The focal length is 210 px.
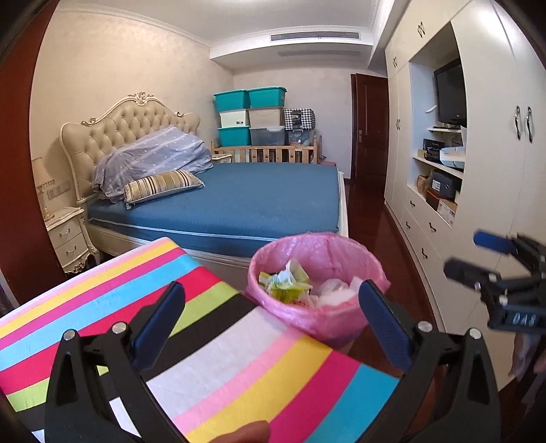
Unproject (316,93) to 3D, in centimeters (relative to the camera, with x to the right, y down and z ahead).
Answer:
(81.3, -244.1, 331.7)

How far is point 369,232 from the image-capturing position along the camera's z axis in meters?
2.034

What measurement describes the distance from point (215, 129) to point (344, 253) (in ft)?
11.604

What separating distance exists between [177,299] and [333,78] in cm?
421.2

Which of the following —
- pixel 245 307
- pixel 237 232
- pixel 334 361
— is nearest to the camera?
pixel 334 361

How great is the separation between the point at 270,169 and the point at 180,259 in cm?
163.0

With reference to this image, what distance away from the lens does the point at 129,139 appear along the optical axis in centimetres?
166.4

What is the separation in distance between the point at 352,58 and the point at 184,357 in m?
4.290

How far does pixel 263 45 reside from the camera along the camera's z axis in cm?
245.9

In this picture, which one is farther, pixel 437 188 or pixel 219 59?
pixel 219 59

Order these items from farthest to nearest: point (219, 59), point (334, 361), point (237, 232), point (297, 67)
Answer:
point (297, 67) > point (219, 59) > point (237, 232) > point (334, 361)

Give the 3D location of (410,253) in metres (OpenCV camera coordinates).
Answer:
(1.176, 0.245, 1.524)

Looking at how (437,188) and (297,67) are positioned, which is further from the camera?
(297,67)

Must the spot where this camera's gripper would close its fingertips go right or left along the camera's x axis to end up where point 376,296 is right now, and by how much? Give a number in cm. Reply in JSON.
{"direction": "right", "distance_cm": 5.0}

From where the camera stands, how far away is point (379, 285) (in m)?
0.281

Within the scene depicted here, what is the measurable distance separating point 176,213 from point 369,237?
68.47 inches

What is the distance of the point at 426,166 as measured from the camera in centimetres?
149.3

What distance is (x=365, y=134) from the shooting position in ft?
10.316

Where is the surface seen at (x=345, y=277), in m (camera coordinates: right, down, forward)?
(0.160, 0.118, 0.439)

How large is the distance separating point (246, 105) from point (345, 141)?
1879mm

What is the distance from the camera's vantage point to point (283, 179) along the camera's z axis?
1.541m

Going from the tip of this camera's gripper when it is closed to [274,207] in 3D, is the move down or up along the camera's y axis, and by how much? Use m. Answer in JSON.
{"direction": "up", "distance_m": 0.118}

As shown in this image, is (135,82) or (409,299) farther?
(135,82)

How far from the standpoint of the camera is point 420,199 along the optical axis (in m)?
1.384

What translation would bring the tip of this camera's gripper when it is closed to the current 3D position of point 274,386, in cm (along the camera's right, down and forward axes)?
(0.2, 14.4, 5.2)

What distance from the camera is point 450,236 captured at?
34.99 inches

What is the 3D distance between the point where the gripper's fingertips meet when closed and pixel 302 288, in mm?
218
